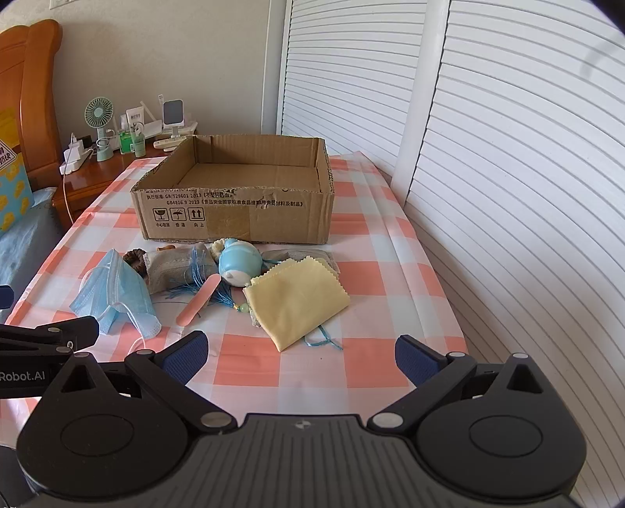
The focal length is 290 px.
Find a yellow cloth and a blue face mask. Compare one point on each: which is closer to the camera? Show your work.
Yellow cloth: pixel (296, 297), depth: about 27.0 cm
Blue face mask: pixel (113, 288), depth: about 22.7 cm
Depths: 22.7 < 27.0
Closer: blue face mask
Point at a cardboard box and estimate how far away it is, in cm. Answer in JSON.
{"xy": [278, 172], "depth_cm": 50.5}
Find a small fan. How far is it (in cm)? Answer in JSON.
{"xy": [98, 111], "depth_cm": 62.2}
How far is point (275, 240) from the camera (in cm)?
35.7
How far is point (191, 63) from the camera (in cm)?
80.0
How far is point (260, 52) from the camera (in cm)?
87.1
